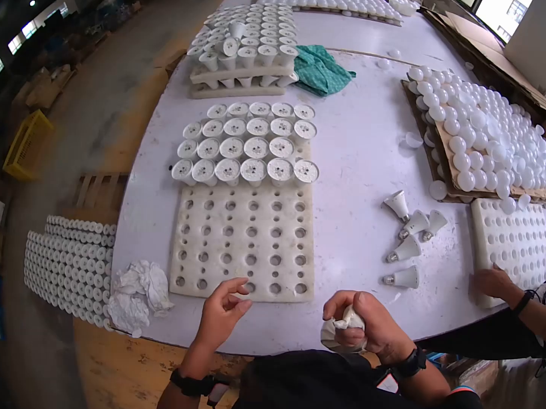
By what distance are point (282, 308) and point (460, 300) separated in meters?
0.549

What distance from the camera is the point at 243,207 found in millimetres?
608

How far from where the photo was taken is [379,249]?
587 millimetres

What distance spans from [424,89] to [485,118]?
0.279 metres

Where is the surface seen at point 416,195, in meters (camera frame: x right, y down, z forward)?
(0.458, -0.028, 0.644)

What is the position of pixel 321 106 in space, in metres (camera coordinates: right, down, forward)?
(0.167, -0.357, 0.774)

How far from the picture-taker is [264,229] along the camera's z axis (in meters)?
0.586

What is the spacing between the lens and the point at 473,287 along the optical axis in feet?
1.604

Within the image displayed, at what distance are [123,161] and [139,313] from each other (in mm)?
1423

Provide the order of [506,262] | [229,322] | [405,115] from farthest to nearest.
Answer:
[405,115]
[506,262]
[229,322]

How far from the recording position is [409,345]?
23.7 centimetres

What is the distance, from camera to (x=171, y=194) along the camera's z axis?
0.668 m

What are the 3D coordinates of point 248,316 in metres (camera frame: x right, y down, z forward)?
(-0.064, 0.272, 0.522)

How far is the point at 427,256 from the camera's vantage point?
56.6cm

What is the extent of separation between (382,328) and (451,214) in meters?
0.604

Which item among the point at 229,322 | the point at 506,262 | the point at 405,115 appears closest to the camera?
the point at 229,322

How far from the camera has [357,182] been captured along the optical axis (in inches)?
25.72

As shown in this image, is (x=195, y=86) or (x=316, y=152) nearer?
(x=316, y=152)

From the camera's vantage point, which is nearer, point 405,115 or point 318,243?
point 318,243

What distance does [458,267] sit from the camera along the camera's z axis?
53.6cm

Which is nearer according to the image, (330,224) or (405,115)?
(330,224)

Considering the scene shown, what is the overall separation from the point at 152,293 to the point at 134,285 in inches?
2.07

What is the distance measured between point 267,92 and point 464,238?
854mm
